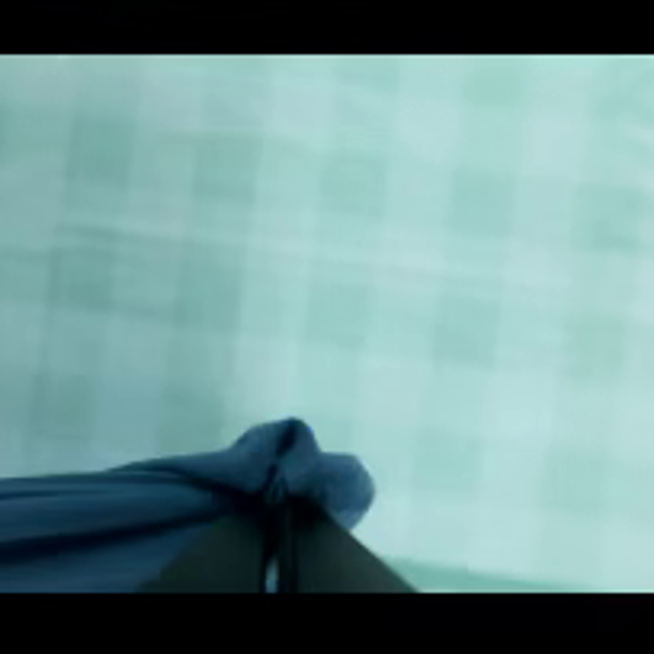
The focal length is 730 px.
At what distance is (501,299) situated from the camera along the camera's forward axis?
47.6 centimetres

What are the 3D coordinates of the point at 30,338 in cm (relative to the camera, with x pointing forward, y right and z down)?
(44.3, -18.3, 0.7)

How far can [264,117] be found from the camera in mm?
472

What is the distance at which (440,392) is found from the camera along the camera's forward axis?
46.7 cm

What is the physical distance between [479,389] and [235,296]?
0.16 meters

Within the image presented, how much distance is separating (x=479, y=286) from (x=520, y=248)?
36 mm

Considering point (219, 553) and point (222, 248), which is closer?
point (219, 553)

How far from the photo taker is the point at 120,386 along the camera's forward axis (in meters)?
0.45

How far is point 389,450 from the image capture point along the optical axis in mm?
460

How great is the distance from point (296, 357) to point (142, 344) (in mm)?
96

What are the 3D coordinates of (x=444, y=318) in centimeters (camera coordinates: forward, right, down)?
(47.1, 7.3, -0.5)

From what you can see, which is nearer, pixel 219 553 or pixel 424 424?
pixel 219 553

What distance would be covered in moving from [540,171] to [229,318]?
8.62 inches

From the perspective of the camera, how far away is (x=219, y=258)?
459 millimetres

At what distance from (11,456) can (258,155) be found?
243 millimetres

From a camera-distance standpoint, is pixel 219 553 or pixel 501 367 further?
pixel 501 367

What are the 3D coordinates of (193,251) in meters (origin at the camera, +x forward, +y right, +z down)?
(0.458, -0.083, -0.047)

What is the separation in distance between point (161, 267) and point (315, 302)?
9.9cm

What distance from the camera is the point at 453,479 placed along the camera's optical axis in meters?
0.46

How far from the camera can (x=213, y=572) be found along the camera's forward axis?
0.443 ft

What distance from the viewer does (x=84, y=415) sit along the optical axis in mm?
442
